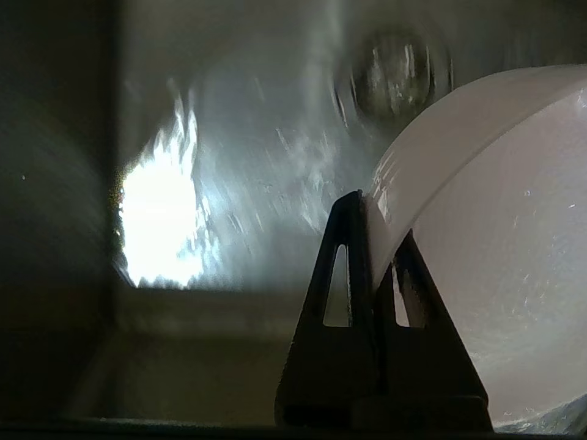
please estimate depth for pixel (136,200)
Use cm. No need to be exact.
approximately 38 cm
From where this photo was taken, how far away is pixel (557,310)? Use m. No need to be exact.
approximately 0.16 m
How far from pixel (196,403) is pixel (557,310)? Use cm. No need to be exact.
approximately 29 cm
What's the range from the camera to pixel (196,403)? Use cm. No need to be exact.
approximately 34 cm
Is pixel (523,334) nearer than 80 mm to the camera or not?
nope
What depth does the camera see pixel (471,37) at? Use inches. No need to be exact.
approximately 15 in
